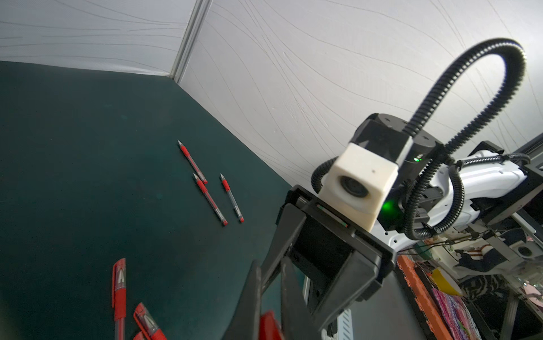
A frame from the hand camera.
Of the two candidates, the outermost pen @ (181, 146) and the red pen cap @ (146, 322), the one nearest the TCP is the red pen cap.
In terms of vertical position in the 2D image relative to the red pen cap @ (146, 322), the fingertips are further up.
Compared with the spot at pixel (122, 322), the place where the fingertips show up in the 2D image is higher.
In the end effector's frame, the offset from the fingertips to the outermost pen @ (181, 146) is 8.5 inches left, 3.5 inches down and 14.9 inches forward.
